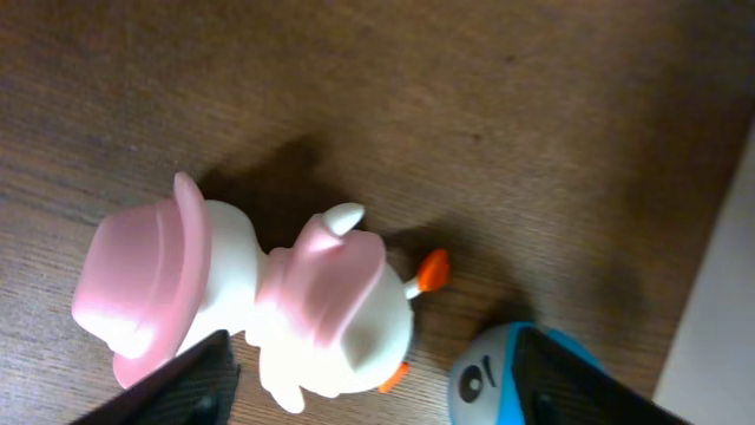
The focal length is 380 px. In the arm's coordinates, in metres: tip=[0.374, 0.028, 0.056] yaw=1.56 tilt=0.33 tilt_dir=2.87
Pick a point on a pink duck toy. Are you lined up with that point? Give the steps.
Pink duck toy: pixel (182, 281)
Going straight down, the gripper lands at: (369, 313)
Error right in the picture: about -0.052 m
Error up in the picture: about 0.012 m
Picture right, in the arm's axes = (cos(yaw), sin(yaw)) = (cos(1.56), sin(1.56)) = (0.011, 1.000)
Picture up, in the arm's axes = (-sin(yaw), cos(yaw)) = (-1.000, 0.011)
Move = error right * picture right + error up * picture up = -0.052 * (0.011, 1.000) + 0.012 * (-1.000, 0.011) = (-0.013, -0.052) m
Target = tip + move = (0.374, 0.028) + (-0.013, -0.052) = (0.361, -0.024) m
Distance to move = sqrt((-0.013)^2 + (-0.052)^2) = 0.054 m
Lined up (within 0.02 m)? 0.054 >= 0.02, so no
